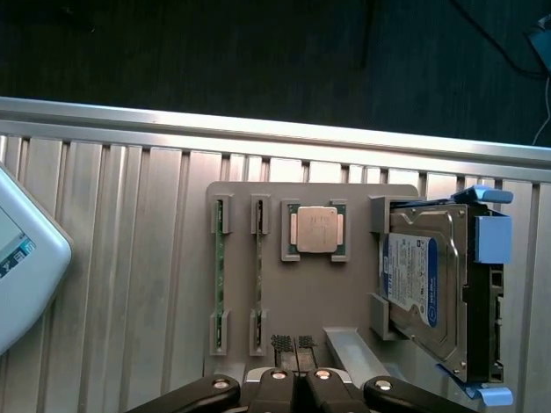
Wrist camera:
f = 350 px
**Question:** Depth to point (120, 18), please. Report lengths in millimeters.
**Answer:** 1215 millimeters

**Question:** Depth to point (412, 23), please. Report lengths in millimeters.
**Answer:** 1257 millimeters

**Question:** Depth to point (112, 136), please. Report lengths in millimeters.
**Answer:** 345 millimeters

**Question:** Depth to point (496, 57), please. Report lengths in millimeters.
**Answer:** 1271 millimeters

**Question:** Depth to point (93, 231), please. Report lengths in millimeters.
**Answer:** 341 millimeters

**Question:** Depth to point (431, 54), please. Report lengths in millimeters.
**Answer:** 1253 millimeters

